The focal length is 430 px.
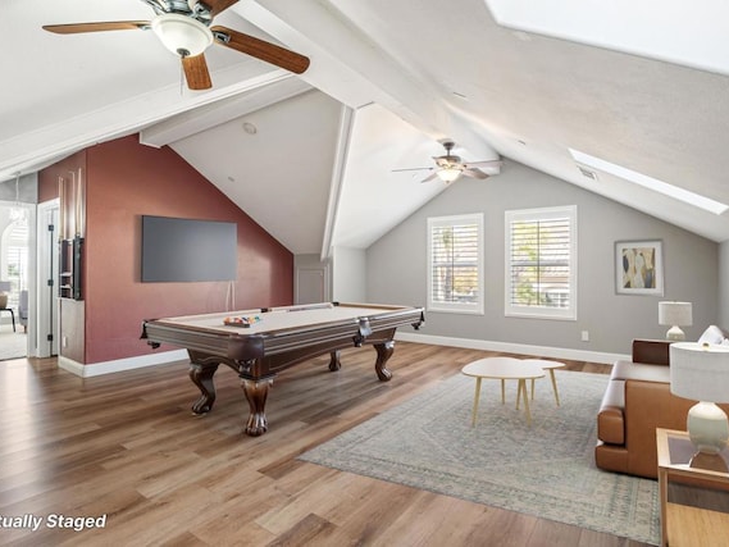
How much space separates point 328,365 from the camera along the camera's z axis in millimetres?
5461

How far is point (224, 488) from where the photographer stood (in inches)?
95.5

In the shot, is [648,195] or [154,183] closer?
[648,195]

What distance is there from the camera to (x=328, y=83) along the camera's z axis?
11.9 feet

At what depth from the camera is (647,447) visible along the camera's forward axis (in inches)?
98.7

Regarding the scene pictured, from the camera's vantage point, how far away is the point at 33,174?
6.07m

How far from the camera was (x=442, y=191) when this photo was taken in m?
6.99

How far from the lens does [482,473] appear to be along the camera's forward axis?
262cm

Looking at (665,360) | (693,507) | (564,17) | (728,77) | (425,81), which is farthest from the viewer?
(665,360)

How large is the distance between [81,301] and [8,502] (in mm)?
3322

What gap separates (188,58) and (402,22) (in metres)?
1.21

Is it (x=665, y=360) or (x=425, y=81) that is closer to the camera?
(x=425, y=81)

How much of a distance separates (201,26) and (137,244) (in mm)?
4125

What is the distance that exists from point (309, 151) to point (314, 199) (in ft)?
3.04

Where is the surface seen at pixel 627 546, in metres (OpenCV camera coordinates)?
(1.17, 1.22, 1.91)

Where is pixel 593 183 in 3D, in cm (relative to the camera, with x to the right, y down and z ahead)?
(265, -104, 496)

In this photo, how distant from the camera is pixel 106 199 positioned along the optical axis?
518 centimetres

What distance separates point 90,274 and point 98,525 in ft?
12.3

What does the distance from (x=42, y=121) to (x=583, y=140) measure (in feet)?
13.4

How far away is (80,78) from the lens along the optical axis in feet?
9.93

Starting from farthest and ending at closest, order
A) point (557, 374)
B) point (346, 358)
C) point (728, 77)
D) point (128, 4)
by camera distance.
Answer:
point (346, 358)
point (557, 374)
point (128, 4)
point (728, 77)

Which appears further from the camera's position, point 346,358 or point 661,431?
point 346,358

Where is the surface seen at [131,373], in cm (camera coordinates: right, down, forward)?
(-282, 121, 514)
